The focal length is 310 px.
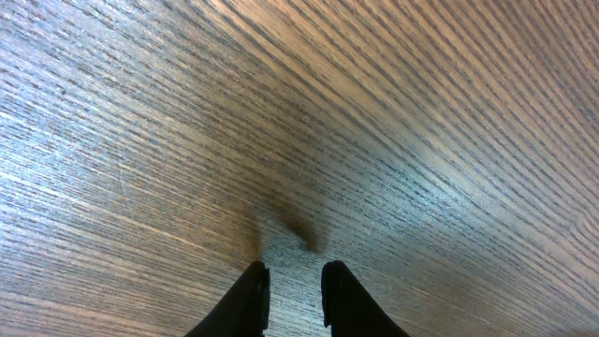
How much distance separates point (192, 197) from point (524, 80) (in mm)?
107

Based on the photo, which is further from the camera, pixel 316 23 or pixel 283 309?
pixel 283 309

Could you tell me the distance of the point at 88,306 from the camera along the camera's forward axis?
9.2 cm

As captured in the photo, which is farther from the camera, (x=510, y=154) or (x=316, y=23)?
(x=510, y=154)

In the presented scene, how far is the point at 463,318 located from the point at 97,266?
0.145m

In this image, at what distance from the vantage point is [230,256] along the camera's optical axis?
96mm

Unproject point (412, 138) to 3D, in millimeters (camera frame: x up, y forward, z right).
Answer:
(10, 93, 34)

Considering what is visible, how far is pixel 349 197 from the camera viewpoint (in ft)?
0.318

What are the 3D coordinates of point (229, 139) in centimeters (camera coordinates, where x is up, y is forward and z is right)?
(0.8, 8.2, -1.9)

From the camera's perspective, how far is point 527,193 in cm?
11.3

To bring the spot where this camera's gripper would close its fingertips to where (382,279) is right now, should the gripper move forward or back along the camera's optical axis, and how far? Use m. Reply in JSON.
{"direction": "forward", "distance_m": 0.019}

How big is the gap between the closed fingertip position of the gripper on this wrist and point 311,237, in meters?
0.013

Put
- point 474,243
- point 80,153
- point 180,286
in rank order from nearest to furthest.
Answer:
point 80,153 < point 180,286 < point 474,243

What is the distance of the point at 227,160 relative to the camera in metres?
0.084

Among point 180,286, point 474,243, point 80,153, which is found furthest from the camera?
point 474,243

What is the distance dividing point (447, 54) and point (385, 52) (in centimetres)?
1.9

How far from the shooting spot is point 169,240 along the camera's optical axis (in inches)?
3.51

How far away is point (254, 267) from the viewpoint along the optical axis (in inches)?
3.39

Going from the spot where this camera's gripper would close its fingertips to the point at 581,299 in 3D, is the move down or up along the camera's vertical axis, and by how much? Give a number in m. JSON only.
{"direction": "down", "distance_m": 0.030}

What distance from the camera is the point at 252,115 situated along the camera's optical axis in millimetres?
81

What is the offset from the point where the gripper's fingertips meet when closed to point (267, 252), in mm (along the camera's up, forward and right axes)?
(7, 3, -10)

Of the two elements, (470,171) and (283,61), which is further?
(470,171)

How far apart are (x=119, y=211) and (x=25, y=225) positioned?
0.023m

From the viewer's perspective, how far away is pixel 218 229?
0.091m

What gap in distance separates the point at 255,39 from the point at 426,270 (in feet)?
0.335

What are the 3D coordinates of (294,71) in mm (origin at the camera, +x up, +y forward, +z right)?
(25, 79, -2)
